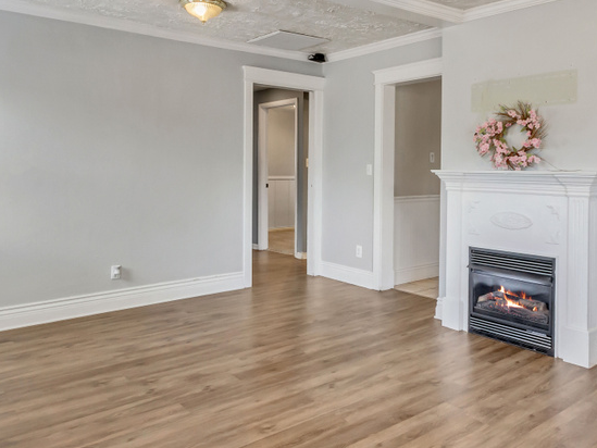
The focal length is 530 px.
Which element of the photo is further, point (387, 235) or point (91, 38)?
point (387, 235)

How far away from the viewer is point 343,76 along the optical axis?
5.57 meters

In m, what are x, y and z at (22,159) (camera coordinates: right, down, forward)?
(-2.13, -0.52, 4.21)

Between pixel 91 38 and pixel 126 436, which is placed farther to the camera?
pixel 91 38

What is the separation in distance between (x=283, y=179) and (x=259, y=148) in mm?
1784

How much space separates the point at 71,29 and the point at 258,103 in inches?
150

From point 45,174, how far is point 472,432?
11.9ft

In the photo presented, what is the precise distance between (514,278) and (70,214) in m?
3.52

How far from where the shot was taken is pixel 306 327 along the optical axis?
421 cm

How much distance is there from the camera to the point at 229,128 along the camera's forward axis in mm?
5244

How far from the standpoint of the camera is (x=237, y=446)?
2513 mm

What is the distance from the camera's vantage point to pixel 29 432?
2.71 m

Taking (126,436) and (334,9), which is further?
(334,9)

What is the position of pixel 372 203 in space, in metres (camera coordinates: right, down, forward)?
(0.76, -0.22, 5.34)

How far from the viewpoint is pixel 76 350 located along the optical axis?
150 inches

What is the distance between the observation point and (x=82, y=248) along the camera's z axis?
4555 mm

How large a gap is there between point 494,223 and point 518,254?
28 centimetres

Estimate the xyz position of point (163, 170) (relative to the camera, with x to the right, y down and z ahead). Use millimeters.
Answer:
(-1230, -514, 4914)

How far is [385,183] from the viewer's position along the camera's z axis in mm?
5223

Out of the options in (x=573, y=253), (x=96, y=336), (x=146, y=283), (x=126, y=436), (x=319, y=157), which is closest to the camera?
(x=126, y=436)

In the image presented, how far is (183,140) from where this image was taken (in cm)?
499

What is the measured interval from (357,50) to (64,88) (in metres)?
2.79

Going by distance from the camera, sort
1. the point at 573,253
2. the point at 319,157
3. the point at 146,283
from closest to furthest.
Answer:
the point at 573,253, the point at 146,283, the point at 319,157
